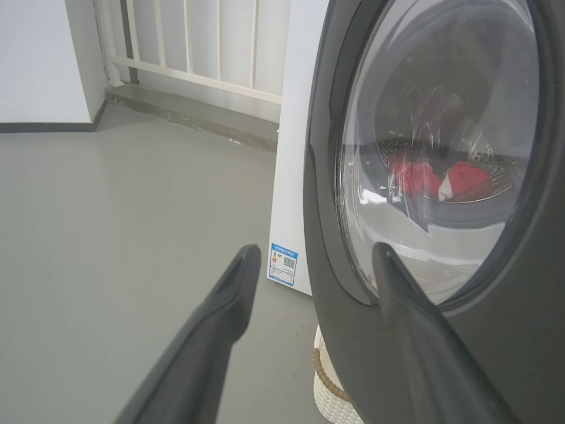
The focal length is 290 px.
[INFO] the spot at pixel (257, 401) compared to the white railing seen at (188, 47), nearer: the spot at pixel (257, 401)
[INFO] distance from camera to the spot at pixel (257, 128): 1.44 meters
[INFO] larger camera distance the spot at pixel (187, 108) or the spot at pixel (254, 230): the spot at pixel (187, 108)
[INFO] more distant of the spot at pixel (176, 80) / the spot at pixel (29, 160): the spot at pixel (176, 80)
